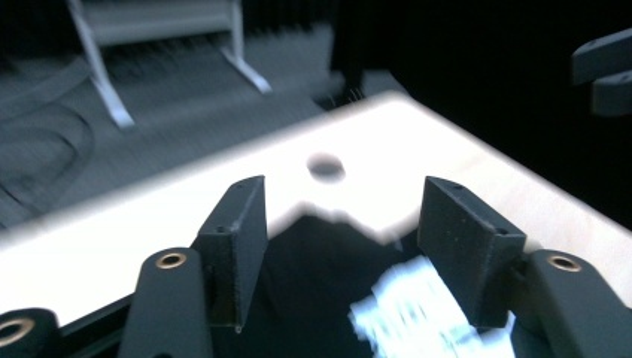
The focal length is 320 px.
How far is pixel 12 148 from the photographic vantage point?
1.165 meters

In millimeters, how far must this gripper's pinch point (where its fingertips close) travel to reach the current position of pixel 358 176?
324

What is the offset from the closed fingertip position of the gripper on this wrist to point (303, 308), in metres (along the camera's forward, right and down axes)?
(0.183, -0.021, 0.110)

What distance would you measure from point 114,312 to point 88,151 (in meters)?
1.160

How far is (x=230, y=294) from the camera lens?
7.3cm

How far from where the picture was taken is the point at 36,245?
1.035 ft

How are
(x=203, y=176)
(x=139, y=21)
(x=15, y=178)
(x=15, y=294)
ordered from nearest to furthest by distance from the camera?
(x=15, y=294), (x=203, y=176), (x=15, y=178), (x=139, y=21)

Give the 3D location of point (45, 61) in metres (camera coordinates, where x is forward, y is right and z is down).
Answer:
(1.626, -1.371, -0.595)

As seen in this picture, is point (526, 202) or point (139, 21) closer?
point (526, 202)

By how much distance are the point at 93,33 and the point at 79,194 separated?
2.166ft

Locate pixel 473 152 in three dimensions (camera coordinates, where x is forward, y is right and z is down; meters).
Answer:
(0.501, 0.244, -0.041)

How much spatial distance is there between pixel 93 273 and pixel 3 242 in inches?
4.08

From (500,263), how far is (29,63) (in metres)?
2.198

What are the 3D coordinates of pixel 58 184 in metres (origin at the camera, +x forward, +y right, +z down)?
(1.065, -0.854, 0.016)

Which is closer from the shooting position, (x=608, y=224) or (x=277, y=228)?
(x=277, y=228)

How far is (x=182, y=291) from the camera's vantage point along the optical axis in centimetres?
5.7

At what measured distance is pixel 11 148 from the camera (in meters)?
1.164

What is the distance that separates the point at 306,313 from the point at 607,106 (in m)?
0.265

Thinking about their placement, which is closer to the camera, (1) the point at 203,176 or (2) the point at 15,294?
(2) the point at 15,294

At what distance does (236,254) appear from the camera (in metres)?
0.070

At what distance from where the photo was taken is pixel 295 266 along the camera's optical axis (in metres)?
0.327

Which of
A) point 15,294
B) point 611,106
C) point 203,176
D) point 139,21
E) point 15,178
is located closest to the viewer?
point 611,106

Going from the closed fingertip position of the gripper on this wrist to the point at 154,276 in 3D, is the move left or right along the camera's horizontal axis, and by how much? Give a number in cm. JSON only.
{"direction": "left", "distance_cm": 4.0}

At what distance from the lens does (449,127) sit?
54.7 centimetres

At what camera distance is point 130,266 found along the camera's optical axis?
30.8 cm

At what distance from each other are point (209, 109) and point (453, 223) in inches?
59.54

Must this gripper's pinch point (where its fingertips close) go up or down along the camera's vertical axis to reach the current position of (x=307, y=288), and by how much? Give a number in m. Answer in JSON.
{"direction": "down", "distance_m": 0.097}
